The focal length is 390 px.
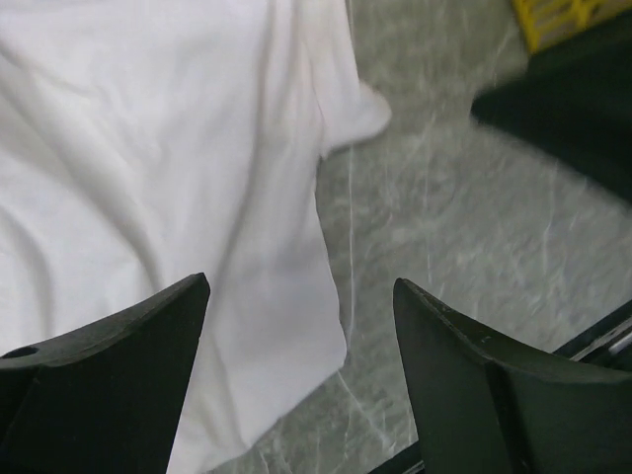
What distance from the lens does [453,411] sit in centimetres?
8.5

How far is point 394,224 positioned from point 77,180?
0.24 metres

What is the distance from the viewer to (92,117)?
25.7cm

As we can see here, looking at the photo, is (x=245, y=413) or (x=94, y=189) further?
(x=245, y=413)

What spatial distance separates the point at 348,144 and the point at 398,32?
11.9 centimetres

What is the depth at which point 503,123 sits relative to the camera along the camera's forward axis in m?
0.15

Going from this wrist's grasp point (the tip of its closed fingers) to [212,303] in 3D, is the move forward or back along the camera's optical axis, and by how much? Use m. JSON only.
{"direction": "forward", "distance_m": 0.133}

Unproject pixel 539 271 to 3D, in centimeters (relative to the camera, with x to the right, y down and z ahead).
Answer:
(22.9, 3.2, 39.0)

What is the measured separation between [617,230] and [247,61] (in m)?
0.44

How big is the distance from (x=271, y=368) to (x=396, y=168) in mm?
197

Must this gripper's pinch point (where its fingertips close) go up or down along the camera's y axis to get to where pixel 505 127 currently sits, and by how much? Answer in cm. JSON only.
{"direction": "up", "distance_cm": 6.2}

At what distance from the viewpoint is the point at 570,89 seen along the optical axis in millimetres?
131

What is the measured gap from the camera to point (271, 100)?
282 millimetres

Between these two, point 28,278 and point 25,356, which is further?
point 28,278

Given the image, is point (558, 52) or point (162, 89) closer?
point (558, 52)

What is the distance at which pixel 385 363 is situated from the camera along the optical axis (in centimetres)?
32.8

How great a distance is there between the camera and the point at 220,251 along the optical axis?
0.927ft

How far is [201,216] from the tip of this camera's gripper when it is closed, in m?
0.15

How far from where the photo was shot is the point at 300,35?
11.89 inches

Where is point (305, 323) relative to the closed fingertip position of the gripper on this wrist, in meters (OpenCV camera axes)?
(-0.001, 0.049, 0.157)

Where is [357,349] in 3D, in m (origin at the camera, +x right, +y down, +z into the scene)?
(0.036, 0.091, 0.320)

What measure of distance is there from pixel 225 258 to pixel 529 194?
308mm

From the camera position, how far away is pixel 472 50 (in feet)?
1.22

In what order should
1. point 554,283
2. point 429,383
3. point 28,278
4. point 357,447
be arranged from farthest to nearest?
point 554,283 > point 357,447 > point 28,278 > point 429,383

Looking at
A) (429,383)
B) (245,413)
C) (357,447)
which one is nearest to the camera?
(429,383)

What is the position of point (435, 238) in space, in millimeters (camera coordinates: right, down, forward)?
(110, -1, 349)

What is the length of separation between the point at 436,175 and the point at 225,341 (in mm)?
232
